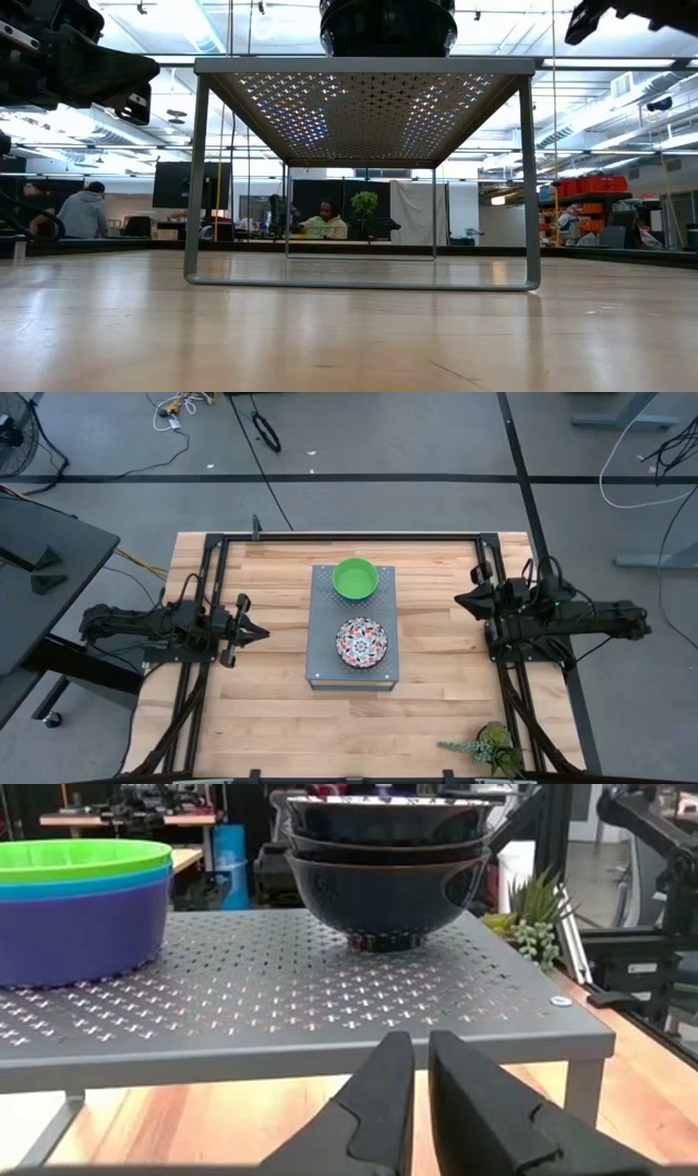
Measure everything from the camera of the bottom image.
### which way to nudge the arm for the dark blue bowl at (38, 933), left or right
left

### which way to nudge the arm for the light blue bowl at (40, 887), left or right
left

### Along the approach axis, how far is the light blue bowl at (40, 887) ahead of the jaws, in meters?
roughly 0.14 meters

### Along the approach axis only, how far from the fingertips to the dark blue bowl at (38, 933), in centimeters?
roughly 14 centimeters

